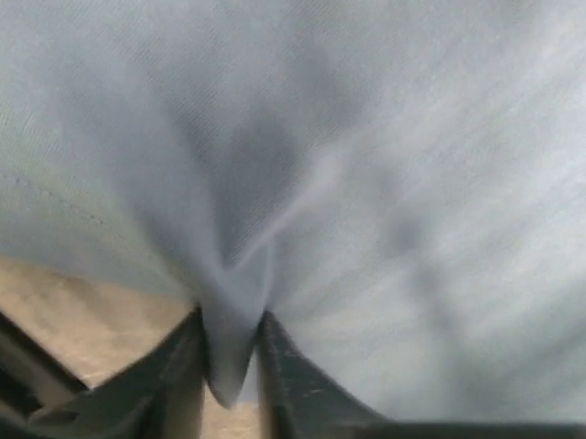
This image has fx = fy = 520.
What distance is the spot at column 470, row 103 from the camera at? Measure in cm.
=> 12.3 cm from the camera.
Give an estimate of the distance between the spot at column 214, row 40 and the spot at column 263, row 284. Measure in cm.
=> About 6.4 cm apart.
For the spot at column 263, row 284 and the spot at column 142, row 113, how much farther from the camera is the first? Measure in cm.
=> Estimated 2.8 cm.
Looking at this photo, what's the depth of the spot at column 168, row 74? Measure in cm.
=> That's 10.9 cm.
